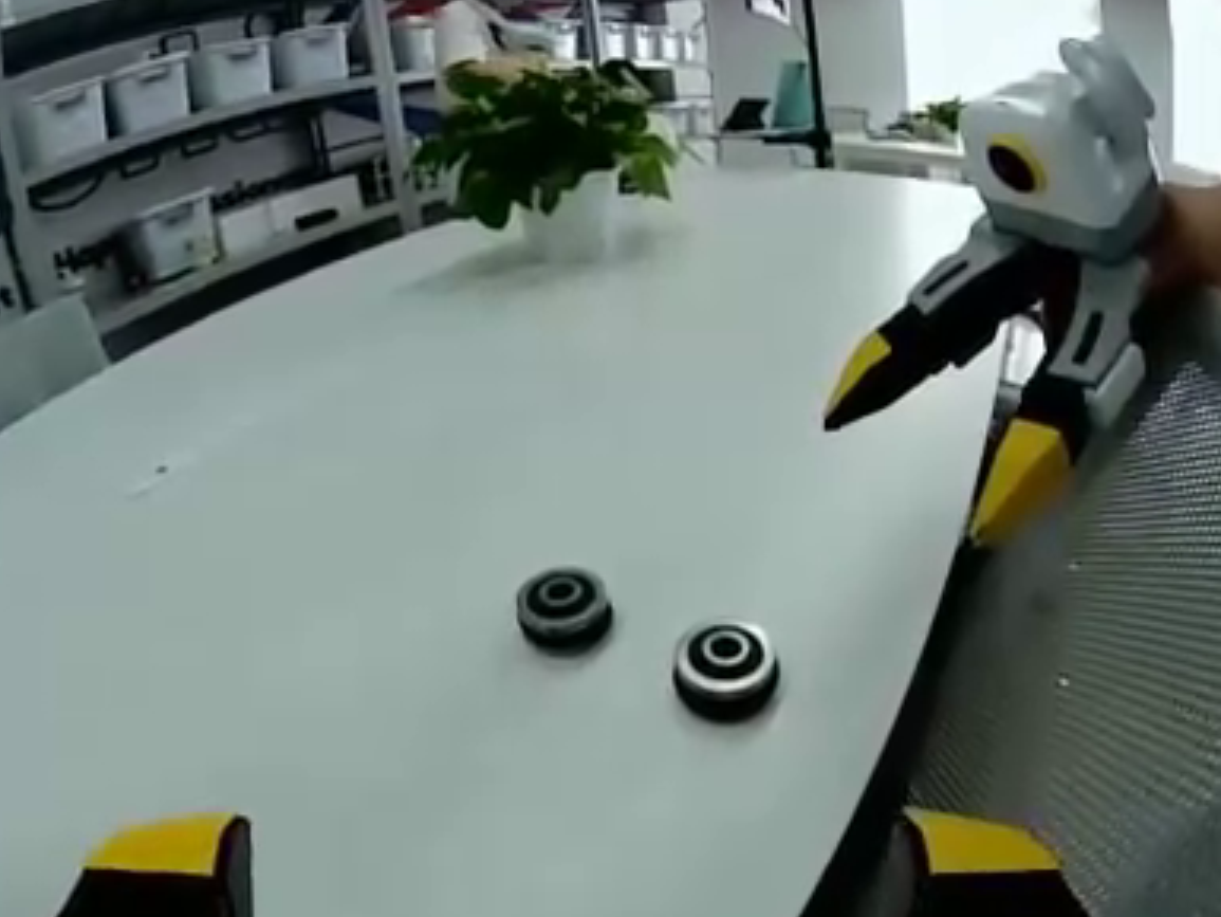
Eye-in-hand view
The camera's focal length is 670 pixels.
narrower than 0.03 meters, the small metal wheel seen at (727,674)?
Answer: no
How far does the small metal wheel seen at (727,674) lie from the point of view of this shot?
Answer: It's about 26.1 centimeters away.
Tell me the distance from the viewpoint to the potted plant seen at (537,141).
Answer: That's 78.8 centimeters.
